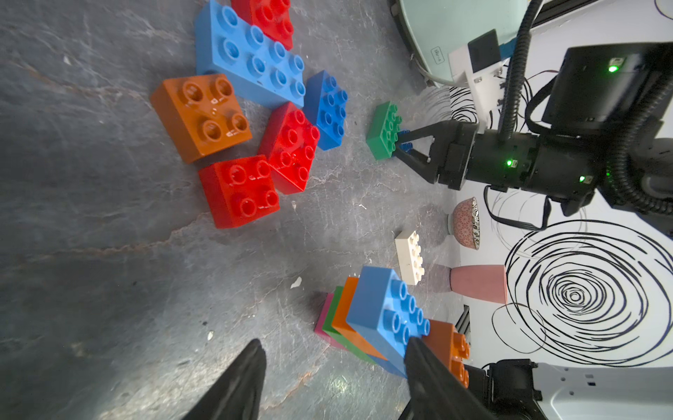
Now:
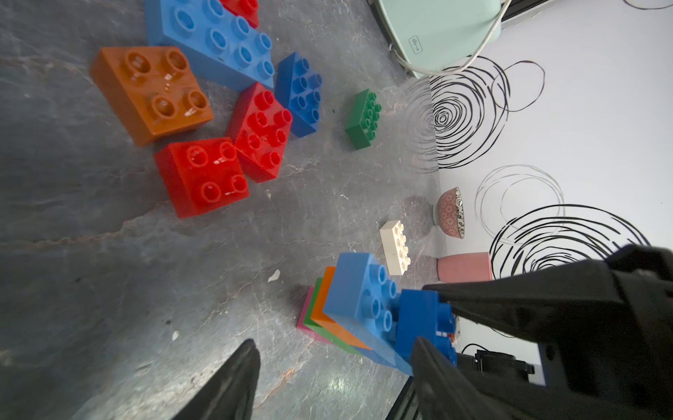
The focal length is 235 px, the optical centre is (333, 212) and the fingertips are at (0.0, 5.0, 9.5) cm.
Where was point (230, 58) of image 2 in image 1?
[267, 81]
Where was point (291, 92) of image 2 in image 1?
[319, 109]
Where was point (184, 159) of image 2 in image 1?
[226, 177]
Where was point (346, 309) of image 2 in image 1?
[368, 321]
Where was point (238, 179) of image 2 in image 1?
[271, 194]
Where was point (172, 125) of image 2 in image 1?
[217, 146]
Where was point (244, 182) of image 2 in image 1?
[276, 197]
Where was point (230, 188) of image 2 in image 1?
[264, 203]
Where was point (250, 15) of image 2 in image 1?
[286, 39]
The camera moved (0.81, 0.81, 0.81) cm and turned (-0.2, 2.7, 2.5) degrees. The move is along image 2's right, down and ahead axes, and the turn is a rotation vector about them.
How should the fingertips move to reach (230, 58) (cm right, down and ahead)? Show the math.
Same point in image 1: (267, 81)
Lens distortion: small
With the camera's turn undone = (267, 81) rotated by (0.2, -2.7, -2.5) degrees = (249, 81)
Disparity in y = 81 - 58 = 23 px
Pixels from centre = 81 - 212 = -131 px
Depth = (focal length · move down - pixels from centre · move ahead) / disparity = (235 · 0.81 - (-131) · 0.81) / 23 = (190.35 - (-106.11)) / 23 = 296.46 / 23 = 12.9 cm
Right of the camera ≈ -5.7 cm
Down from the camera ≈ -7.9 cm
From the fingertips = (right, down, depth) - fingertips = (-5.7, -7.9, 12.9) - (0.0, 5.0, 9.5) = (-5.7, -12.9, 3.4) cm
Between the fingers? no
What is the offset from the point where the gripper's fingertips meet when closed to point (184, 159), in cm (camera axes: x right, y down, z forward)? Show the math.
Same point in image 1: (226, 177)
Lens distortion: small
With the camera's turn undone = (226, 177) rotated by (0.2, -2.7, -2.5) degrees = (211, 180)
Disparity in x = 211 - 184 = 27 px
Pixels from centre = 211 - 333 = -122 px
Depth = (focal length · move right - pixels from centre · move ahead) / disparity = (235 · 0.81 - (-122) · 0.81) / 27 = (190.35 - (-98.82)) / 27 = 289.17 / 27 = 10.7 cm
Right of the camera = (x - centre x) · depth / focal length = (184 - 333) · 10.7 / 235 = -6.8 cm
Down from the camera = (y - centre y) · depth / focal length = (159 - 212) · 10.7 / 235 = -2.4 cm
From the fingertips = (right, down, depth) - fingertips = (-6.8, -2.4, 10.7) - (0.0, 5.0, 9.5) = (-6.8, -7.4, 1.2) cm
Between the fingers? no
